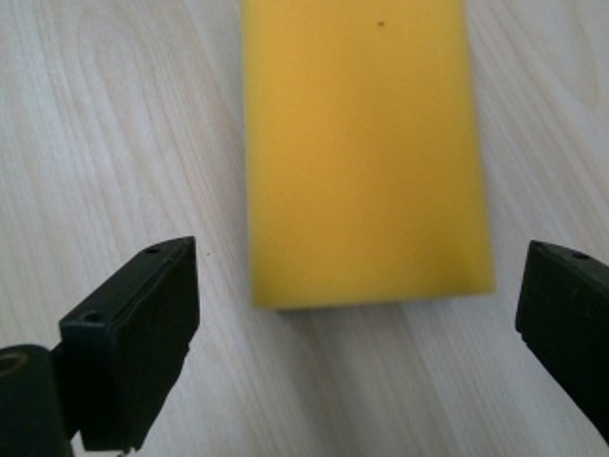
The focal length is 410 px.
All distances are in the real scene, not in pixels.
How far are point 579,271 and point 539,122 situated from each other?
100mm

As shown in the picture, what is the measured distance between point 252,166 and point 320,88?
30 millimetres

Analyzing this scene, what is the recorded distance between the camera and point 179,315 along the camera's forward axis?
8.2 cm

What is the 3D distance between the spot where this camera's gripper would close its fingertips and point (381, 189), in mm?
22

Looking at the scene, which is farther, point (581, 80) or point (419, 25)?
point (581, 80)

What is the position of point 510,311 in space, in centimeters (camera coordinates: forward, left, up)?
(14.6, -7.4, -3.0)

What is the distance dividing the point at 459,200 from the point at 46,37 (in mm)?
162

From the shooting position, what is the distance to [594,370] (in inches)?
2.77

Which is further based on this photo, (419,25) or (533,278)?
(419,25)

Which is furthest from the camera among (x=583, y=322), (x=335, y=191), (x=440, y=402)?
(x=440, y=402)

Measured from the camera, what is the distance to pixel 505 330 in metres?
0.145

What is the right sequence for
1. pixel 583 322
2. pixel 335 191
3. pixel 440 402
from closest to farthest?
pixel 583 322
pixel 335 191
pixel 440 402

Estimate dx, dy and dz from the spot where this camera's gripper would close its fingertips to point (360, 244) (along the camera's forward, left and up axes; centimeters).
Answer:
(0.1, -0.3, 0.4)

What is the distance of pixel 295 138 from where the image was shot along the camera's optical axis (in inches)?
4.63

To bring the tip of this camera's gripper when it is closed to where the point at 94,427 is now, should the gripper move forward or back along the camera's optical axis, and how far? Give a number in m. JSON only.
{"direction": "back", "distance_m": 0.046}

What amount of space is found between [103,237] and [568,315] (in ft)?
0.470

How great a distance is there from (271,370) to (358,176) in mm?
75

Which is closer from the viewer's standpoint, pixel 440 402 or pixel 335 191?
pixel 335 191

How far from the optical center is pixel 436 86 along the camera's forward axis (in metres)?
0.119

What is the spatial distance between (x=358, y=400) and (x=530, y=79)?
0.446ft

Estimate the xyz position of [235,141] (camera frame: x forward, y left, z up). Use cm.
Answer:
(15.4, 2.6, 3.2)

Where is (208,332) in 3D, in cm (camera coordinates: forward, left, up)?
(14.6, 3.4, -3.7)

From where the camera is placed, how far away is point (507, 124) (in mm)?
153

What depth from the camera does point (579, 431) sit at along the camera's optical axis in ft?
0.462

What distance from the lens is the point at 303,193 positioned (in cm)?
11.6

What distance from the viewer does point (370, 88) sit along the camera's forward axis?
0.119 meters

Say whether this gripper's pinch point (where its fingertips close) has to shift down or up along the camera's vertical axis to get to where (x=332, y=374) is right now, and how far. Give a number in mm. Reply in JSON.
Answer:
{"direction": "down", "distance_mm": 42}
